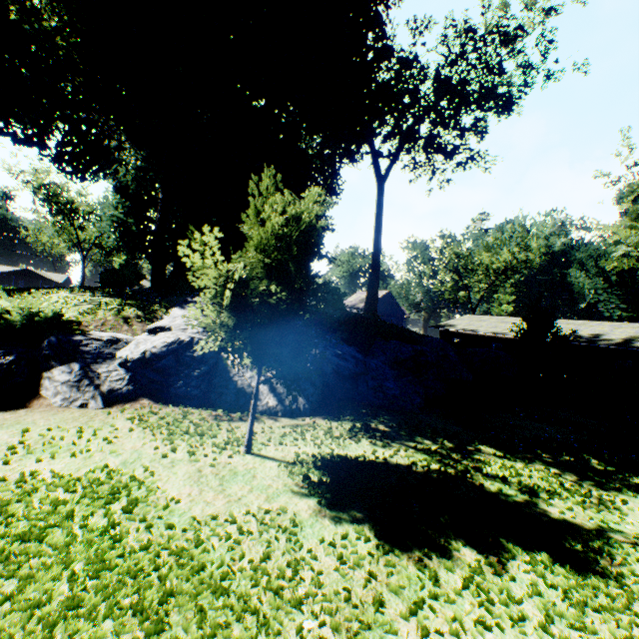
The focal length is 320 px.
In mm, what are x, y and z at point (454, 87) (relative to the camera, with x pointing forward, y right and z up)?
(18469, 7820, 13419)

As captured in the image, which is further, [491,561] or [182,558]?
[491,561]

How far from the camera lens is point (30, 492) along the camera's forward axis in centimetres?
391

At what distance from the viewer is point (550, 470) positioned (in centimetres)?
702

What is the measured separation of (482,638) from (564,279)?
83.8 metres

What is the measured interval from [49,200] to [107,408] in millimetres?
55936

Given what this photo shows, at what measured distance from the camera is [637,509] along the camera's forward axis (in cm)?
568

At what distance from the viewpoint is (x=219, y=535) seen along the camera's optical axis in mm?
3660

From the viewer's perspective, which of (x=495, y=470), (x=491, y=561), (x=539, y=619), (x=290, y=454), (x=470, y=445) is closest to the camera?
(x=539, y=619)

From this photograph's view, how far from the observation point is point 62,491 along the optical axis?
161 inches

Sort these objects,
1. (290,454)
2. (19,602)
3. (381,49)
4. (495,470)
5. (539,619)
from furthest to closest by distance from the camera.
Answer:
(381,49)
(495,470)
(290,454)
(539,619)
(19,602)

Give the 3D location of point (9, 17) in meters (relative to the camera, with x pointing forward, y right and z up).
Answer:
(17.67, -17.15, 16.71)

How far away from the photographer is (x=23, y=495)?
150 inches

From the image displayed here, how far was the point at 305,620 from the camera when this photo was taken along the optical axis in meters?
2.74

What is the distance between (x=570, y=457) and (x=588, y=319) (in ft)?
281

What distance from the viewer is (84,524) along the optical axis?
3.52 meters

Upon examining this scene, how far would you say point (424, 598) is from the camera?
10.2 feet

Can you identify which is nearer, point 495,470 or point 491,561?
point 491,561

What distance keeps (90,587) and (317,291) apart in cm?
465

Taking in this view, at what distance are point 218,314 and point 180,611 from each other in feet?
12.0

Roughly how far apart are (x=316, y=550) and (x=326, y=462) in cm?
220

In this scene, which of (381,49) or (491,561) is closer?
(491,561)

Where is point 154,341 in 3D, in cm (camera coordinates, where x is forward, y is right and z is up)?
(881, -456, -62)
